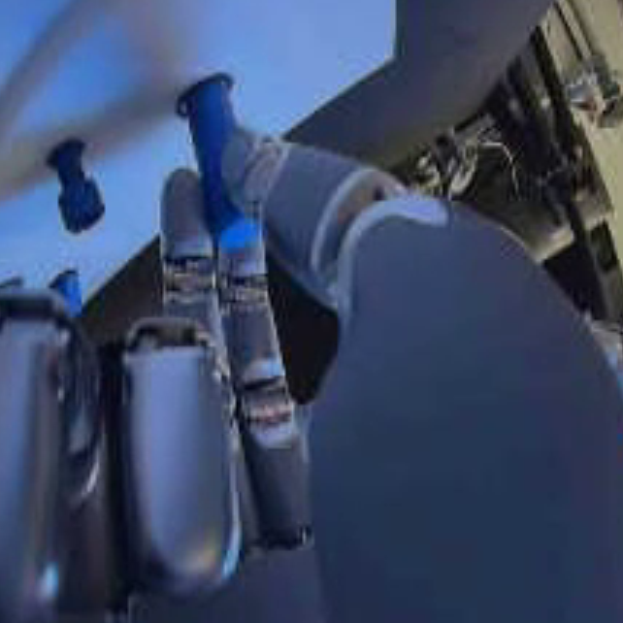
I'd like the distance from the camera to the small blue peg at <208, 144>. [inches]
about 4.9 inches
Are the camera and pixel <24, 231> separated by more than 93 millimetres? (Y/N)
Y
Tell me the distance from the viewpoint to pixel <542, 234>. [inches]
about 52.8 inches
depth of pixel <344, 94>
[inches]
about 9.1 inches
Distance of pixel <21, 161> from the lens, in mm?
about 97 millimetres
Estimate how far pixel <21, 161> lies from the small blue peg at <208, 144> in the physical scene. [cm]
about 6.0 centimetres
